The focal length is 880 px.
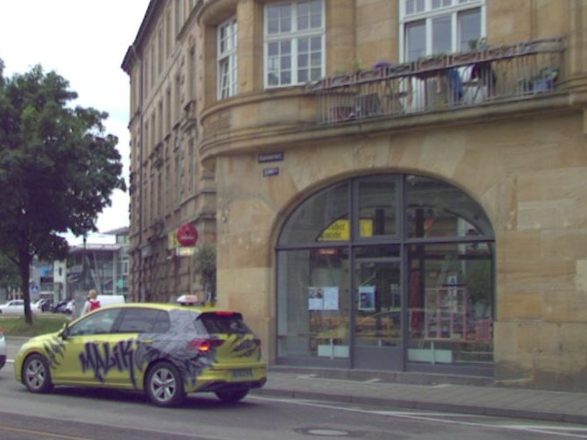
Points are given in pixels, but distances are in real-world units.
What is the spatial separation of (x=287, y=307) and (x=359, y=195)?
162 inches

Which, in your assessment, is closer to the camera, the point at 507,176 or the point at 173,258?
the point at 507,176

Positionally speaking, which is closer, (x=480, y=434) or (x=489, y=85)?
(x=480, y=434)

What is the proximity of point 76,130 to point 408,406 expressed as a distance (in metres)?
24.8

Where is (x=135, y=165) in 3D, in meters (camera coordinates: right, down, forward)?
(-9.11, -3.13, 50.39)

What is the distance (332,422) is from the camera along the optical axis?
1090 centimetres

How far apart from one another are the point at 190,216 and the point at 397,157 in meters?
17.2

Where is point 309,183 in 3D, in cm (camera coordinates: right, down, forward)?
(24, -68, 1762)

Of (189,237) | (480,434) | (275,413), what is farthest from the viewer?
(189,237)

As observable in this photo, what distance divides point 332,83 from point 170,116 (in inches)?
916

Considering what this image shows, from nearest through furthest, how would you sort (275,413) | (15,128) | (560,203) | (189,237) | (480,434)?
(480,434) < (275,413) < (560,203) < (189,237) < (15,128)

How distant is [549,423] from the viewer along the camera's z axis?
11975 millimetres

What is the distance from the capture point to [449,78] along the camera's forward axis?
1634 centimetres

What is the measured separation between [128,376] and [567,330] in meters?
7.21

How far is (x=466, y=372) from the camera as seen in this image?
16.2m

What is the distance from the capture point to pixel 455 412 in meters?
13.3

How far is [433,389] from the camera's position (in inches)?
592

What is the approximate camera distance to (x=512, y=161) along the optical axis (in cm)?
1584

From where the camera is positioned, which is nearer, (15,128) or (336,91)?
(336,91)

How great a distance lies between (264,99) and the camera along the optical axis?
17832 millimetres

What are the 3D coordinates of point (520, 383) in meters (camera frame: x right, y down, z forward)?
(3.61, 2.64, 15.46)

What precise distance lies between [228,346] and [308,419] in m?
1.49

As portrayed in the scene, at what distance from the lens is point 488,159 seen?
52.5ft
